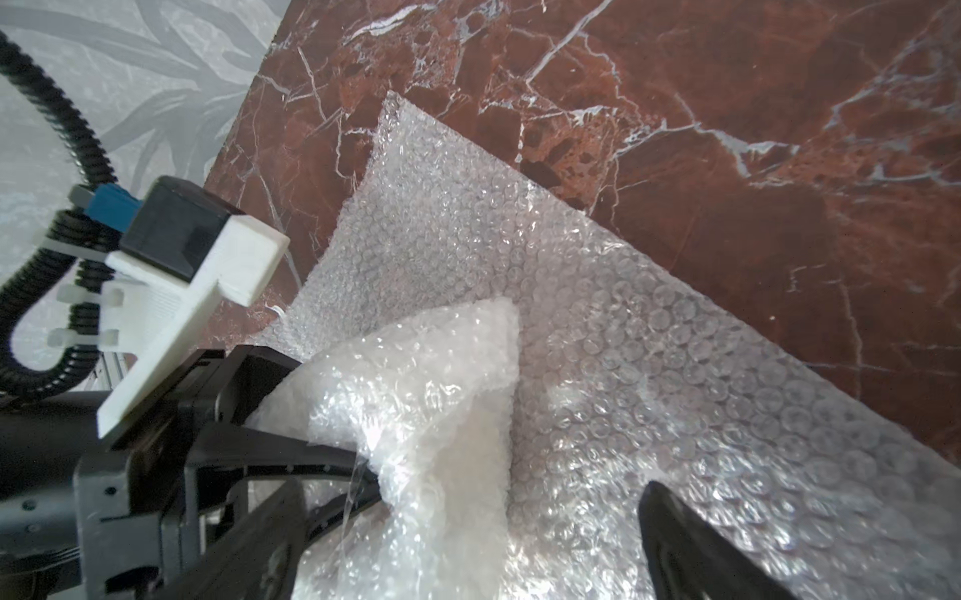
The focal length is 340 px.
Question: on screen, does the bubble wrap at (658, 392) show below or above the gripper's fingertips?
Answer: Above

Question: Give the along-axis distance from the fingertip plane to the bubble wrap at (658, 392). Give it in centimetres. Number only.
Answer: 6.8

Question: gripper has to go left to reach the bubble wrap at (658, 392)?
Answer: No

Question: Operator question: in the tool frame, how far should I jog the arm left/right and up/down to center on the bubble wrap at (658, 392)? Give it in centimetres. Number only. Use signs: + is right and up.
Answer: (9.2, -2.3)

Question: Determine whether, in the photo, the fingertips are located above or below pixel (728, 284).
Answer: Below

